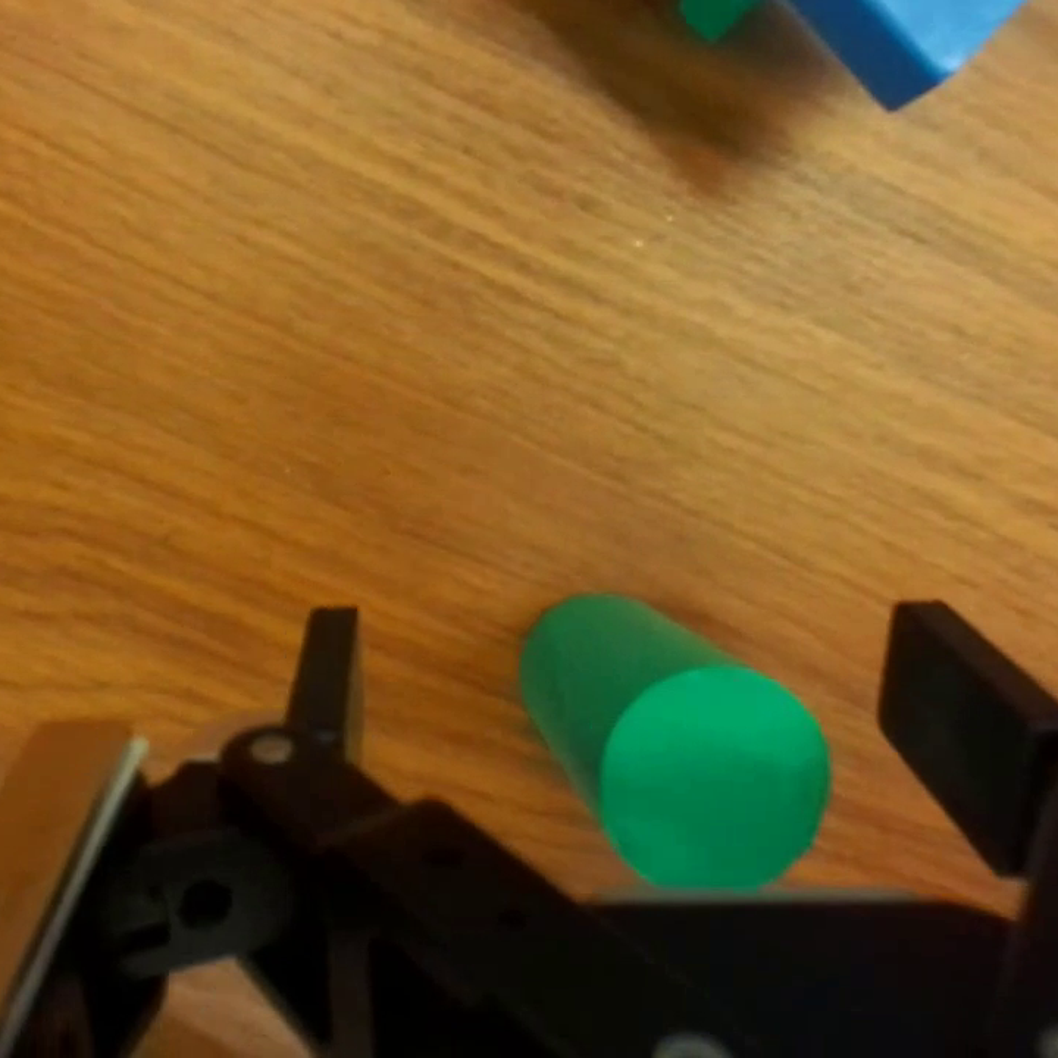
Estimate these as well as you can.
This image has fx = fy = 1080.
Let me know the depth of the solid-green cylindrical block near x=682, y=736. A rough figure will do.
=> About 14 cm.
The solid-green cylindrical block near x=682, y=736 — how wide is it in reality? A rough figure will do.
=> About 3 cm.
